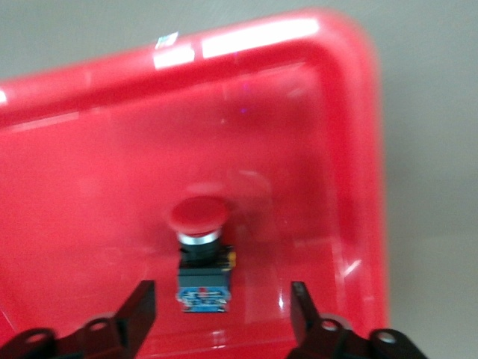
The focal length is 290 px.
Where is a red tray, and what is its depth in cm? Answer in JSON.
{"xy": [255, 114], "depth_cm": 19.0}
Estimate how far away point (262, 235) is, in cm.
22.2
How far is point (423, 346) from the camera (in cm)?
26.0
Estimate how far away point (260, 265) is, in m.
0.232
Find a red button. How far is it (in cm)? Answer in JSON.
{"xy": [202, 215], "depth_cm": 20.3}
